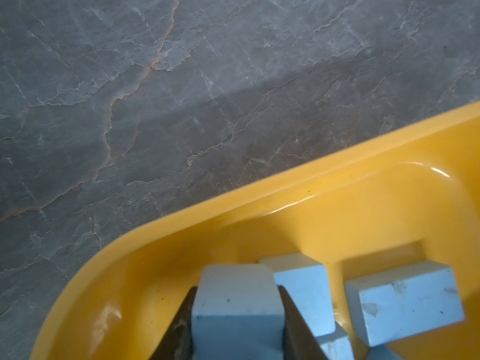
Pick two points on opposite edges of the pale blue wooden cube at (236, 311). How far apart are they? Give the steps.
Physical span ~ 3.1 cm
Edge pixels: (191, 311), (284, 311)
Span in the image = 284 - 191 = 93 px
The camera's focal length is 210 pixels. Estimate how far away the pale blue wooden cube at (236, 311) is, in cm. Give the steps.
Distance from the camera = focal length * physical span / span in the image = 210 * 3.1 / 93 = 7.0 cm
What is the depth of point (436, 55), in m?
0.165
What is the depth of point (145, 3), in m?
0.151
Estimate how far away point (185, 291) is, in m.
0.126
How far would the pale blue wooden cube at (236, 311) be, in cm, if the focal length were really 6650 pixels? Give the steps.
Distance from the camera = focal length * physical span / span in the image = 6650 * 3.1 / 93 = 221.7 cm
